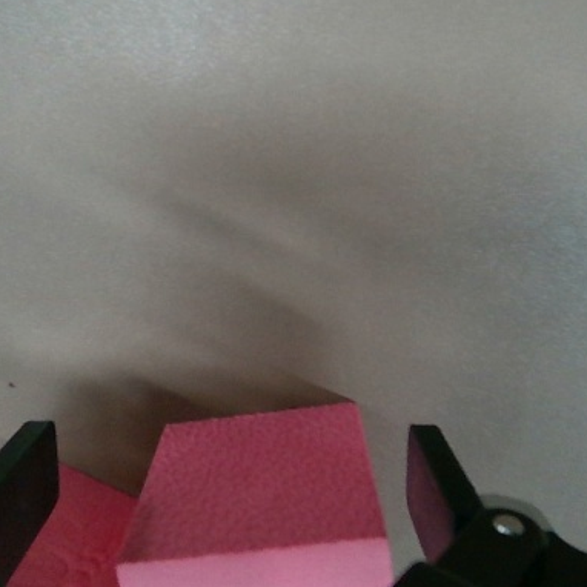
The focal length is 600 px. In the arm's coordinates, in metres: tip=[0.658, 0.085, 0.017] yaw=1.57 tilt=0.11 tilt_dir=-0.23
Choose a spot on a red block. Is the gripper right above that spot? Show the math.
Red block: pixel (266, 486)
Where the gripper would land: (231, 457)
Offset right in the image: about 0.010 m
Offset up in the image: about 0.002 m
Image right, in the arm's axes = (cos(yaw), sin(yaw)) = (cos(1.57), sin(1.57)) = (0.001, 1.000)
Image up, in the arm's axes = (-sin(yaw), cos(yaw)) = (-1.000, 0.001)
Move = offset right * image right + offset up * image up = 0.010 * (0.001, 1.000) + 0.002 * (-1.000, 0.001) = (-0.002, 0.010) m
Goal = tip + move = (0.658, 0.085) + (-0.002, 0.010) = (0.656, 0.095) m
Distance to move = sqrt((-0.002)^2 + 0.010^2) = 0.010 m
Lined up (within 0.02 m)? 0.010 < 0.02, so yes
